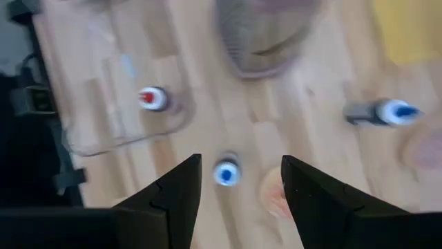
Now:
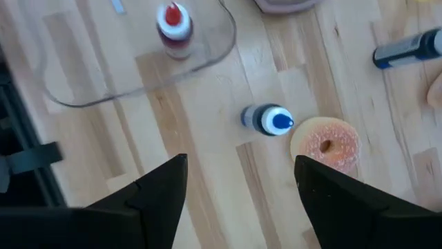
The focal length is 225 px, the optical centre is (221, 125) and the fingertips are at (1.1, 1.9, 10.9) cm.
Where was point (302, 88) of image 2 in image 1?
[275, 139]
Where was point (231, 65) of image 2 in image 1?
[213, 117]
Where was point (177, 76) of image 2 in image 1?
[169, 126]
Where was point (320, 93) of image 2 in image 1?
[292, 144]
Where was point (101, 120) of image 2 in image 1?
[115, 160]
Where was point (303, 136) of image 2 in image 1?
[268, 183]
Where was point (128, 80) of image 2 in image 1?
[133, 128]
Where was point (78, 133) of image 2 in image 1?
[98, 166]
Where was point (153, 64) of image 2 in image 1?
[152, 116]
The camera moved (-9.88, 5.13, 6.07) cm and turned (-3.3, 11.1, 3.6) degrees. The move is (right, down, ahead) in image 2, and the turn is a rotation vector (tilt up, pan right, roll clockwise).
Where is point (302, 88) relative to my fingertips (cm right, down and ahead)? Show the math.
Same point in image 1: (275, 139)
Lens distortion: small
Corrected for the turn = (275, 139) rotated by (3.3, -11.1, -3.6) degrees = (231, 124)
Shift in x = 231 - 302 = -71 px
Pixels from centre = 231 - 221 = 10 px
Depth = (focal length * move right - pixels from centre * move ahead) / shift = (225 * (-9.88) - 10 * 6.07) / (-71) = (-2223 - 60.7) / (-71) = -2283.7 / (-71) = 32.2 cm
Right of the camera ~ 11.8 cm
Down from the camera ~ -5.3 cm
Offset = (right, down, depth) - fingertips = (11.8, -5.3, 32.2) - (1.1, 1.9, 10.9) = (10.7, -7.2, 21.3) cm
If I closed now, would that point be between the fingertips? no
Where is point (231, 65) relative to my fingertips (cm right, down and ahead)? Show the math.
Same point in image 1: (213, 117)
Lens distortion: small
Corrected for the turn = (213, 117) rotated by (3.3, -11.1, -3.6) degrees = (167, 106)
Shift in x = 167 - 231 = -64 px
Pixels from centre = 167 - 221 = -54 px
Depth = (focal length * move right - pixels from centre * move ahead) / shift = (225 * (-9.88) - (-54) * 6.07) / (-64) = (-2223 - (-327.78)) / (-64) = -1895.22 / (-64) = 29.6 cm
Right of the camera = (x - centre x) * depth / focal length = (231 - 221) * 29.6 / 225 = 1.3 cm
Down from the camera = (y - centre y) * depth / focal length = (65 - 125) * 29.6 / 225 = -7.9 cm
Offset = (right, down, depth) - fingertips = (1.3, -7.9, 29.6) - (1.1, 1.9, 10.9) = (0.2, -9.8, 18.7) cm
If I closed now, would that point be between the fingertips? no
